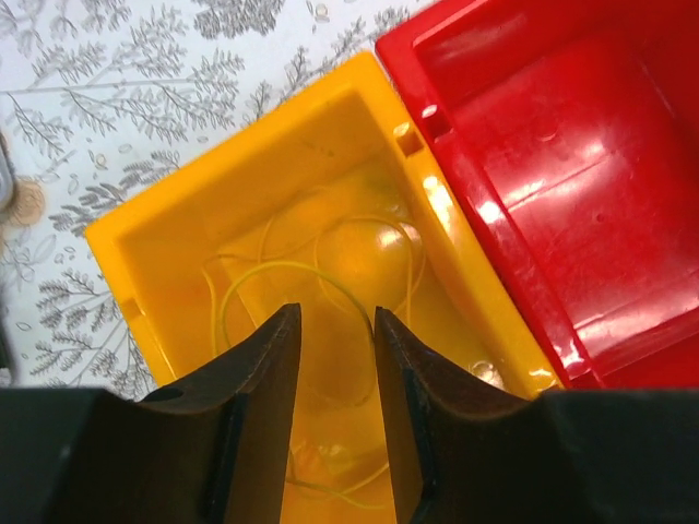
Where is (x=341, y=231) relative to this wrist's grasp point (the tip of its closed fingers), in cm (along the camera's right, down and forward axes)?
(0.2, -3.5, 6.4)

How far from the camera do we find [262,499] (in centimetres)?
8.8

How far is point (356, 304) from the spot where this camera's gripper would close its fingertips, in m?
0.063

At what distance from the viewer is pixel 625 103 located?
0.621 feet

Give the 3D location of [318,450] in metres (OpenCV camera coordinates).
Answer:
(-0.011, 0.093, 0.216)

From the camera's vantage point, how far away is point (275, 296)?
21.9cm

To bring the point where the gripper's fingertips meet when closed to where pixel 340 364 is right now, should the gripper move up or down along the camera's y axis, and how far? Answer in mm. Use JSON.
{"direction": "down", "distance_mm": 31}

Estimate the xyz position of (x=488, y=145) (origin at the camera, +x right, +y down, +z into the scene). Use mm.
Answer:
(69, -56, 200)

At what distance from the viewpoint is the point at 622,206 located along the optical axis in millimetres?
190

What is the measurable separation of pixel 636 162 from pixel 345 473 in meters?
0.200

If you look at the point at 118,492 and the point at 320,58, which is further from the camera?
the point at 320,58

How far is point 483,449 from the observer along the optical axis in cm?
4.8

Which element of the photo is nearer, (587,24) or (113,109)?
(587,24)

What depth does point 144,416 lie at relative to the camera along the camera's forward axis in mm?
41

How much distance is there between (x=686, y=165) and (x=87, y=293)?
0.307 meters

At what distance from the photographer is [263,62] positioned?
8.79 inches

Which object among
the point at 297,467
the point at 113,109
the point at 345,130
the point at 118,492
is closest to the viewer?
the point at 118,492

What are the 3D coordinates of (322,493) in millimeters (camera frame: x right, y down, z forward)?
(-9, 113, 210)

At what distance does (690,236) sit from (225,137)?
225mm

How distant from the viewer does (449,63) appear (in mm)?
154

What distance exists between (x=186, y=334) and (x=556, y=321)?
129 millimetres

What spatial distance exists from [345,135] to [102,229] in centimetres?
9.5

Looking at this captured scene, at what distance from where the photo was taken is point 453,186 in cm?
13.1

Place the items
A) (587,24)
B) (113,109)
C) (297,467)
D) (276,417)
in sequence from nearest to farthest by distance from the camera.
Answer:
1. (276,417)
2. (587,24)
3. (297,467)
4. (113,109)

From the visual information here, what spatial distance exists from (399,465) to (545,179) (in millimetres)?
155

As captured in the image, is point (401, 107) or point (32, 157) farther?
point (32, 157)

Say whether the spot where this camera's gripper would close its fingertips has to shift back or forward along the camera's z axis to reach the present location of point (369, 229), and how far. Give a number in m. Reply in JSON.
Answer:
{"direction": "forward", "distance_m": 0.062}
